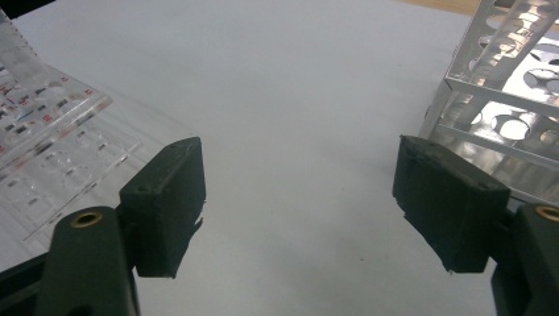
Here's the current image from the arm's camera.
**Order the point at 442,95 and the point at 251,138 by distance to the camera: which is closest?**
point at 442,95

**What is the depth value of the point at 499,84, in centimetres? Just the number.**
13.5

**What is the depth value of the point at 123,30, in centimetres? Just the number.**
34.6

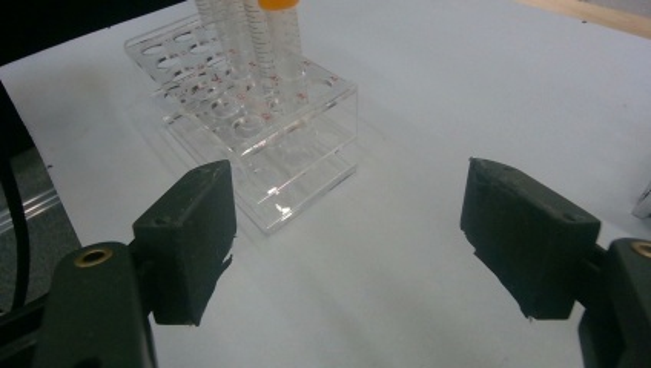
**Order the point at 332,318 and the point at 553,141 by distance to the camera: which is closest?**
point at 332,318

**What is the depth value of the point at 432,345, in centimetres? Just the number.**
16.6

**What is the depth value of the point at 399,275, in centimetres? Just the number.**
19.0

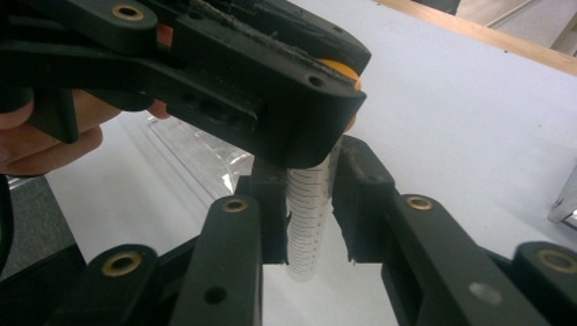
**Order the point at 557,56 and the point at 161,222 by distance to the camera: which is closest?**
point at 161,222

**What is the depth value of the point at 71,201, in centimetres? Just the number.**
22.6

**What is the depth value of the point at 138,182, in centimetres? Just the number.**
23.9

